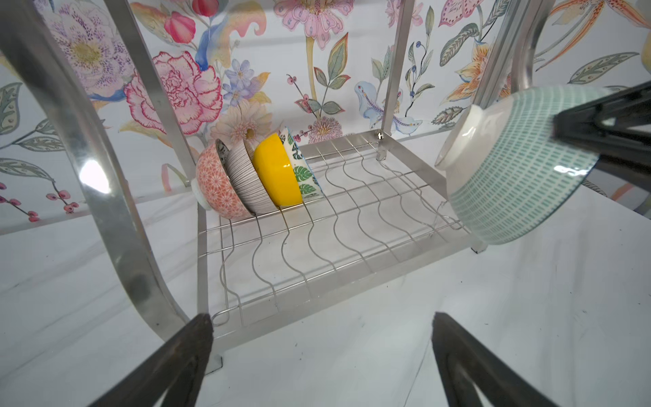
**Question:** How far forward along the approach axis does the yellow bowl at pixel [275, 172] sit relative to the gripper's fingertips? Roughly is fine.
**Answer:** 23 cm

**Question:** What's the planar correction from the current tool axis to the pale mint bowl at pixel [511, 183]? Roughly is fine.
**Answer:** right by 11 cm / up by 4 cm

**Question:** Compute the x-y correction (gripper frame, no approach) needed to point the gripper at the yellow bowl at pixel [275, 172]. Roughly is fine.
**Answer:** left by 6 cm / down by 2 cm

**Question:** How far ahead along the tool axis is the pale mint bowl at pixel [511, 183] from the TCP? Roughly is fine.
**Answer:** 6 cm

